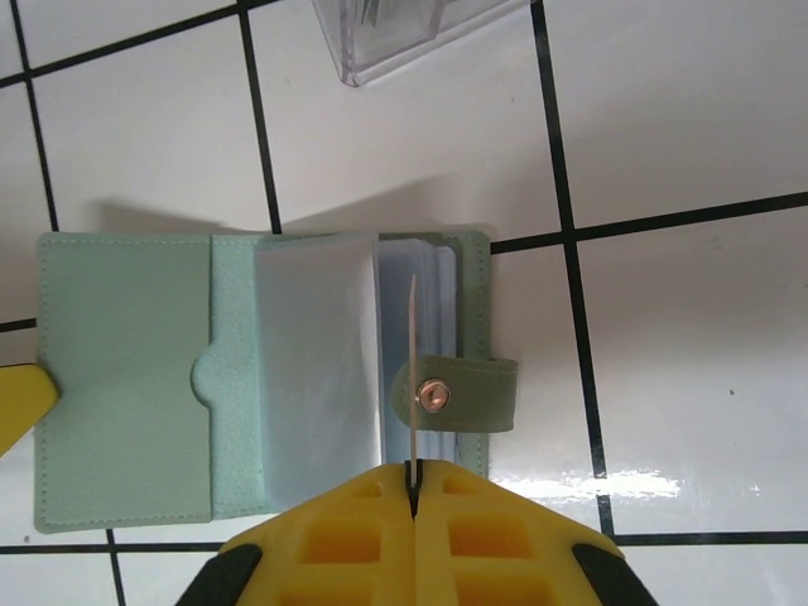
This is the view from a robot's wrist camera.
To be level with the strap @ <481, 404>, the gripper must still advance 5.0 cm.
The strap @ <481, 404> is positioned to the gripper's right.
